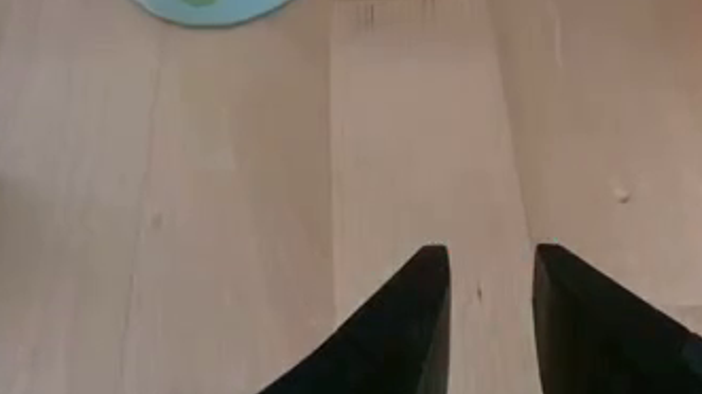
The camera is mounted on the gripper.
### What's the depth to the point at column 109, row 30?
Approximately 20.1 cm.

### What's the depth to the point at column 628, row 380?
Approximately 6.6 cm.

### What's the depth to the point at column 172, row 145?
Approximately 18.2 cm.

